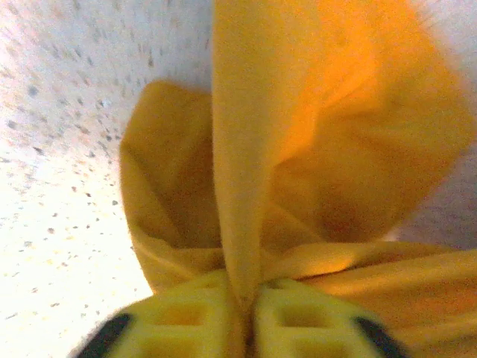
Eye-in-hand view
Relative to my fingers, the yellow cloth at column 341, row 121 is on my right.
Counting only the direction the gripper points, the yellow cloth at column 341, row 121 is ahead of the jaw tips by 7.6 cm.
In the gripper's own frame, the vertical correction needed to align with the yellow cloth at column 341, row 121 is 3.3 cm up.
